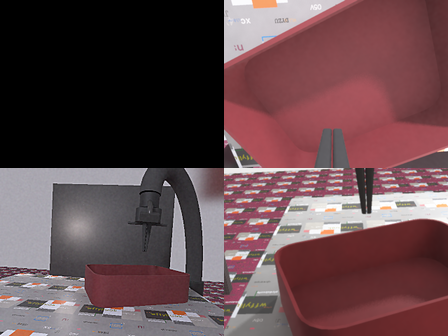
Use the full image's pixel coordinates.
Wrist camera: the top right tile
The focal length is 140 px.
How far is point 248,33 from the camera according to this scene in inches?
8.49

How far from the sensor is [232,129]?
0.605 feet

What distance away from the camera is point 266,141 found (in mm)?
231

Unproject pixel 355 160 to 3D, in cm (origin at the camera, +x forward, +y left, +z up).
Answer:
(25.3, -3.4, -13.6)

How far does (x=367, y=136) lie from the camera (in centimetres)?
28.9

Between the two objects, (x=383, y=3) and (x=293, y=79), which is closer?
(x=383, y=3)

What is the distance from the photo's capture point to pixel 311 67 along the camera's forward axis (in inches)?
9.37

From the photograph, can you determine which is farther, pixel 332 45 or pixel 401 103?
pixel 401 103

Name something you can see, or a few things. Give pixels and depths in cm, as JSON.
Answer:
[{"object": "bin", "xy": [345, 86], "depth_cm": 25.4}]

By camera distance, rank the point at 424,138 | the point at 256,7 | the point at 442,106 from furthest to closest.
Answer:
the point at 442,106 → the point at 424,138 → the point at 256,7

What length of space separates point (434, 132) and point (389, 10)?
20.6 cm

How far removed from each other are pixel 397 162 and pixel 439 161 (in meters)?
0.635

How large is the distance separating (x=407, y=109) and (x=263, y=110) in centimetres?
27.0

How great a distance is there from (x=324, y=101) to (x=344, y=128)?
7.5cm

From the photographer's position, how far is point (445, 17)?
18.6cm

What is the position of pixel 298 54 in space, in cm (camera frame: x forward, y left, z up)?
(22.8, 6.0, 4.7)

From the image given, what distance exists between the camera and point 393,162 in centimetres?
22.1

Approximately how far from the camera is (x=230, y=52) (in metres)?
0.225
